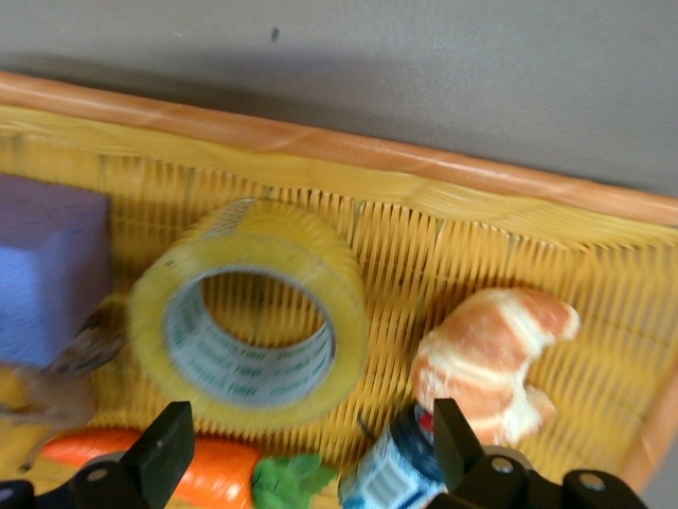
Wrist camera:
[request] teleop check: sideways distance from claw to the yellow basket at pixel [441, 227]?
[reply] right 6.3 cm
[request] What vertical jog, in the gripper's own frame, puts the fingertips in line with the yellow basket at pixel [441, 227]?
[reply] up 6.8 cm
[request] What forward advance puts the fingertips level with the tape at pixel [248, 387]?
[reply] around 5.4 cm
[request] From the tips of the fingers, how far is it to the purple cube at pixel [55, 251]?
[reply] around 12.5 cm
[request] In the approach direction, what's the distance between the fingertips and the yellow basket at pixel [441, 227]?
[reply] around 5.8 cm
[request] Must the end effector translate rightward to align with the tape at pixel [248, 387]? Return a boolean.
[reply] false
